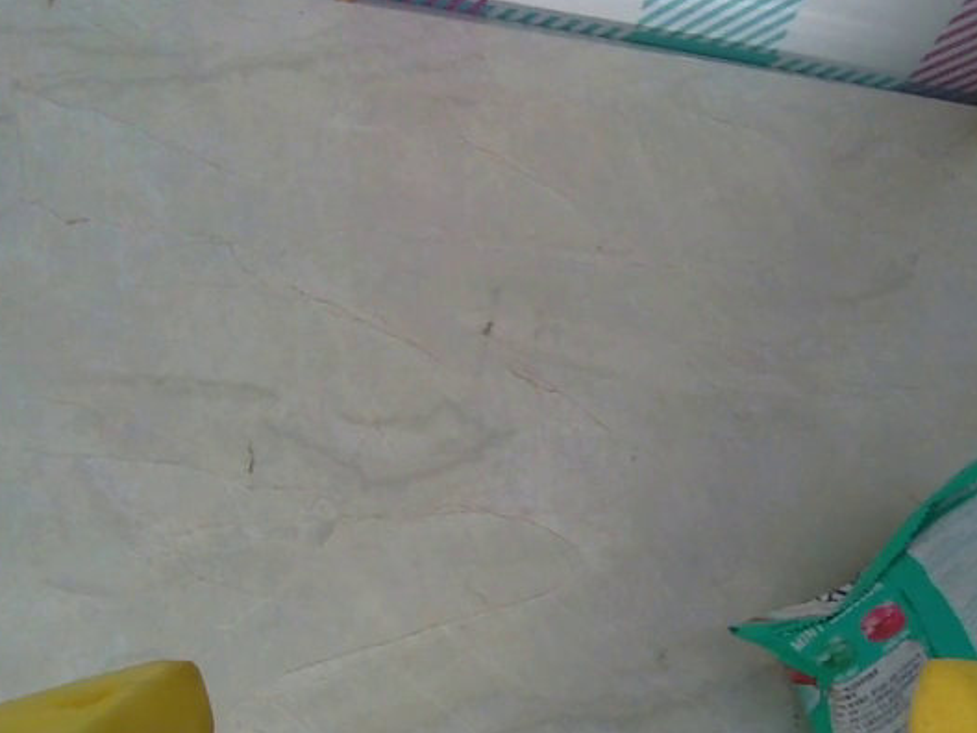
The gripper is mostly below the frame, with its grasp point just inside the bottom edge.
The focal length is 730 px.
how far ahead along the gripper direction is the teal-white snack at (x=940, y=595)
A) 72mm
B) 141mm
B

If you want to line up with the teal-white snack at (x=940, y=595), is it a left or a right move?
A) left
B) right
B

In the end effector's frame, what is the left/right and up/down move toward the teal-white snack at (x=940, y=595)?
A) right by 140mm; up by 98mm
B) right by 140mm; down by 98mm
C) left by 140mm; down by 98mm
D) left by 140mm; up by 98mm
B

